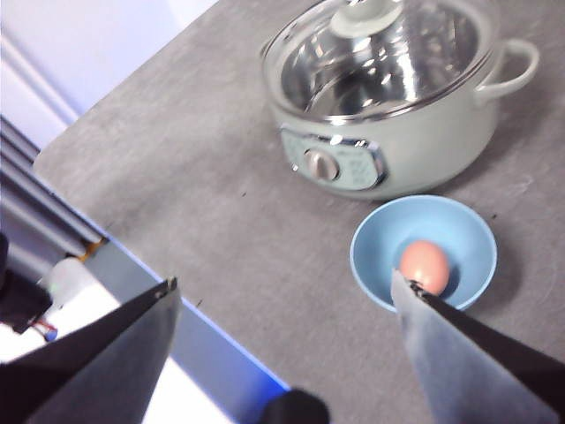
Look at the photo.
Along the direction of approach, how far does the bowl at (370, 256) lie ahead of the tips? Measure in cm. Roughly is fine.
23 cm
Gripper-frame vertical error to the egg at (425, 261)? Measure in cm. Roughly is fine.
down by 10 cm
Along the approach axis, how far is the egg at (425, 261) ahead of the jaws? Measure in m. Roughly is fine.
0.20 m
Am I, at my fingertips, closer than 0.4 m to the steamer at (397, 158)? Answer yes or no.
yes
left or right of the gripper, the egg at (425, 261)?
right
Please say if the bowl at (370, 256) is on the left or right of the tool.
right
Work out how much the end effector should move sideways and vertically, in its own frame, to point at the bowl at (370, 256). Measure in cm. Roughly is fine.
right by 8 cm, down by 11 cm
